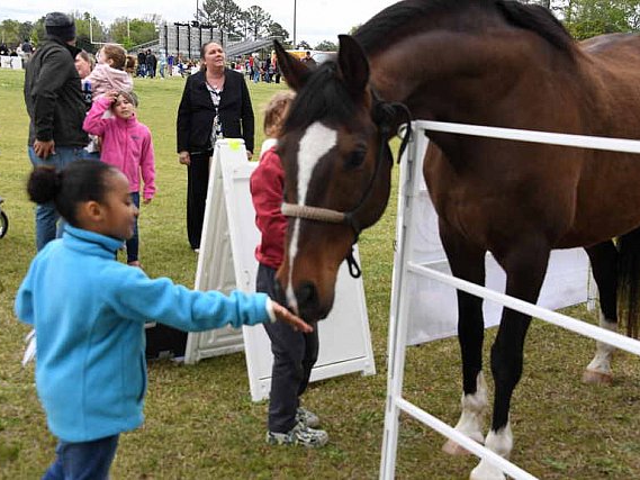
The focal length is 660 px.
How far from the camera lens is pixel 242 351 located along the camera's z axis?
4.37 meters

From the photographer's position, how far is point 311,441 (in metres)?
3.27

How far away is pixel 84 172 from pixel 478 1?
172 centimetres

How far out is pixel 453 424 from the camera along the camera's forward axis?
11.9ft

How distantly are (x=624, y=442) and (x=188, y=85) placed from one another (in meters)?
4.59

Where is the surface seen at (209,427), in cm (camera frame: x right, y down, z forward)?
(-57, 98, 341)

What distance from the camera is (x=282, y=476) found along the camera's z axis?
9.88ft

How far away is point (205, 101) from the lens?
6.09m

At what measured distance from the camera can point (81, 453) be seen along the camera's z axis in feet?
6.63

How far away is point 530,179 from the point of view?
2626 millimetres

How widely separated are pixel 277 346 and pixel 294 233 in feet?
4.18

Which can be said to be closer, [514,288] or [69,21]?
[514,288]

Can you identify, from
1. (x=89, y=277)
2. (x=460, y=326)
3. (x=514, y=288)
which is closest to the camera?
(x=89, y=277)

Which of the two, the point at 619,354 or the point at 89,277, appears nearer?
the point at 89,277

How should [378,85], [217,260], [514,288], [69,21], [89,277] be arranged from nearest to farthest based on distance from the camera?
[89,277], [378,85], [514,288], [217,260], [69,21]

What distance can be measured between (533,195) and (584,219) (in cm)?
63

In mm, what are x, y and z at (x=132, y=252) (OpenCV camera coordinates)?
(-1597, 105, 5559)

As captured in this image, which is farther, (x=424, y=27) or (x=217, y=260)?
(x=217, y=260)

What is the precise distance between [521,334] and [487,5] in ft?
4.55

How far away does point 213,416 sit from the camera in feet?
11.6

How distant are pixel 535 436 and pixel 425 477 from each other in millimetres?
803

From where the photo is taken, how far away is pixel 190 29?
54797 millimetres

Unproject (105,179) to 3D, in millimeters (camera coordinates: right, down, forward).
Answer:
(-644, -182, 1957)
